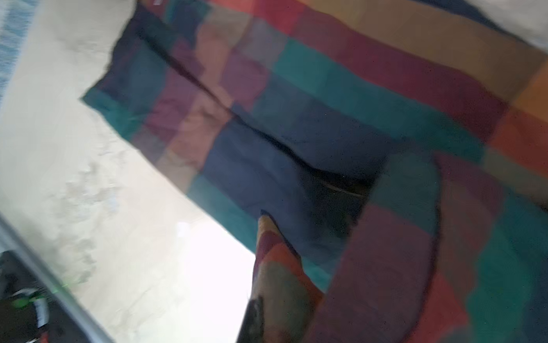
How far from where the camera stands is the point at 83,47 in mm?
356

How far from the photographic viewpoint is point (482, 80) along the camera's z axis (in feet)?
0.707

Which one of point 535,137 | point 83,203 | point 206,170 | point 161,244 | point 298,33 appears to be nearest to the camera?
point 535,137

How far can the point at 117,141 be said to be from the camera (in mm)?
338

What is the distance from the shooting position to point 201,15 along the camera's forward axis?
11.22 inches

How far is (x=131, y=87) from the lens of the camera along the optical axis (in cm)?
31.9

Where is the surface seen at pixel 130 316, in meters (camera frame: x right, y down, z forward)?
(-0.185, 0.174, 0.330)

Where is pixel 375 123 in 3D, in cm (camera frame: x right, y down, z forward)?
(9.0, -4.0, 23.8)

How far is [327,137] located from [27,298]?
448mm

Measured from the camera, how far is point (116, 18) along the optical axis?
13.44 inches

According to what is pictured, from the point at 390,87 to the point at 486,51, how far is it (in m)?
0.071

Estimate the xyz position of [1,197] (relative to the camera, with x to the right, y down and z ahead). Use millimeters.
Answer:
(-433, 39, 395)

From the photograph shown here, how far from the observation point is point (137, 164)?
0.329 metres

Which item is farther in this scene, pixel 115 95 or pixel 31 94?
pixel 31 94

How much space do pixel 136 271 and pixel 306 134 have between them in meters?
0.265

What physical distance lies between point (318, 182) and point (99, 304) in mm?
331

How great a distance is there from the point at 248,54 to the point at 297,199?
0.148 m

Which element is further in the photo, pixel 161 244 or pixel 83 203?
pixel 83 203

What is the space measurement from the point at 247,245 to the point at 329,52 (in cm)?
19.6

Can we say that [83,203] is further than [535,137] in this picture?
Yes

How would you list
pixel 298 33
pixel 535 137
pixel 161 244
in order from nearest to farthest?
1. pixel 535 137
2. pixel 298 33
3. pixel 161 244

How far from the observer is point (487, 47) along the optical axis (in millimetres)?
214

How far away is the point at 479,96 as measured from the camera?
21.6 centimetres
